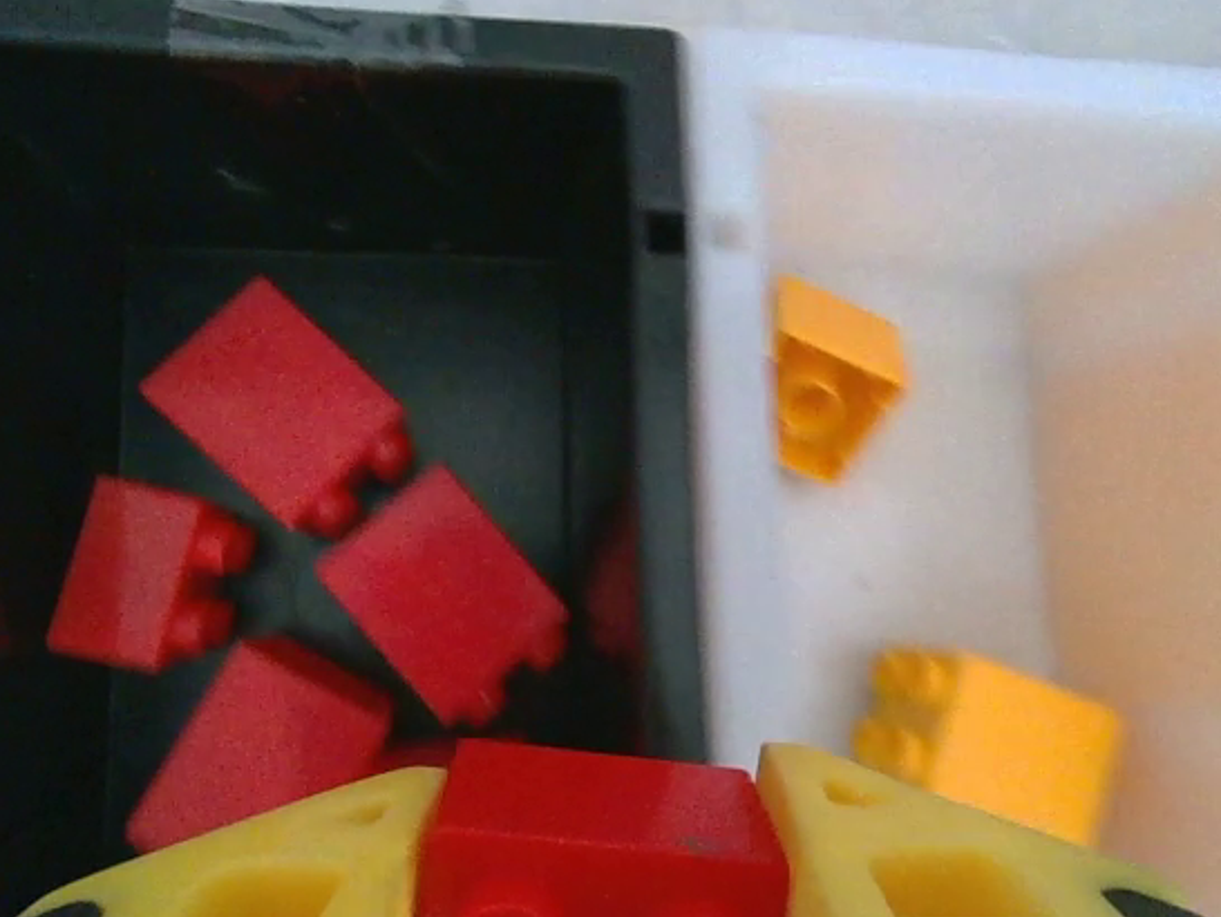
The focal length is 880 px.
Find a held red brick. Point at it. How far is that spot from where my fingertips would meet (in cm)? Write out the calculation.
Where the fingertips would meet: pixel (594, 804), depth ≈ 9.3 cm
Held red brick: pixel (600, 848), depth ≈ 6.8 cm
Forward = object depth - fingertip depth = 6.8 - 9.3 = -2.5 cm
Right of the fingertips ≈ 0.0 cm
Down from the fingertips ≈ -0.6 cm
Straight-line distance = √(forward² + right² + down²) = √((-2.5)² + 0.0² + (-0.6)²) = 2.6 cm
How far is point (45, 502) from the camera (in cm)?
15.4
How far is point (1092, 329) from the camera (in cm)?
20.2
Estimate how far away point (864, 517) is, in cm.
21.4
